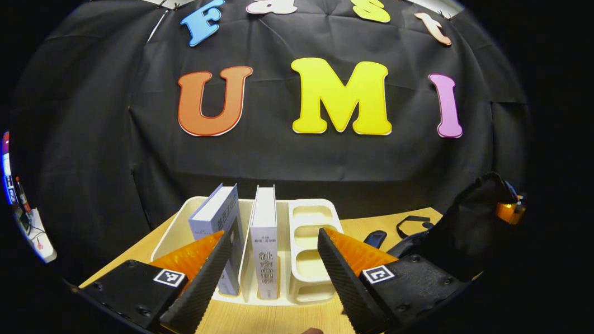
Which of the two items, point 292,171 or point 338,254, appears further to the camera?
point 292,171

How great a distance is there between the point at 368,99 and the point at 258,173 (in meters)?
0.482

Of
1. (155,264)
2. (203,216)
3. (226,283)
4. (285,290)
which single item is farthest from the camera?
(285,290)

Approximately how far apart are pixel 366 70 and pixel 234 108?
50.8 centimetres

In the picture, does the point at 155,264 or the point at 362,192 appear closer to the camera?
the point at 155,264

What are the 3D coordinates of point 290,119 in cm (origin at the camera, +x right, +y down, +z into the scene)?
(-2.1, -18.0, 57.3)

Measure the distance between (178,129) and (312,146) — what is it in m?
0.512

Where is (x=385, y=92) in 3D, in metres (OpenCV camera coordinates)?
(0.334, -0.298, 0.536)

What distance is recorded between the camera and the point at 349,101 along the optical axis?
548 millimetres

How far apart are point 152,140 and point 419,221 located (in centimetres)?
113.2

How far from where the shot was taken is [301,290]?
22.6 cm

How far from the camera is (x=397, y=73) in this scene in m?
0.518

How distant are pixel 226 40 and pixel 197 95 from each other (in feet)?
1.001

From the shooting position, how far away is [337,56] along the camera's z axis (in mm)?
512

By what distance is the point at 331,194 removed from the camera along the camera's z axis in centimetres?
59.5

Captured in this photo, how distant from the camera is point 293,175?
584mm

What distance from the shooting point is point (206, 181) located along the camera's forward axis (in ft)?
1.927

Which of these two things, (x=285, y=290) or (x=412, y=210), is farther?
(x=412, y=210)

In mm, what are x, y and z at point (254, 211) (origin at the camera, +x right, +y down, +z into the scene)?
(-59, 72, 237)

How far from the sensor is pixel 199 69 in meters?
0.519

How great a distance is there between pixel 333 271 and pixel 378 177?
0.551m

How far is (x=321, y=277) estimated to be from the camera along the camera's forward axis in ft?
0.705

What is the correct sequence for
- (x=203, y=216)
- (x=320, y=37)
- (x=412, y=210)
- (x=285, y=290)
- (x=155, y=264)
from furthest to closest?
(x=412, y=210)
(x=320, y=37)
(x=285, y=290)
(x=203, y=216)
(x=155, y=264)
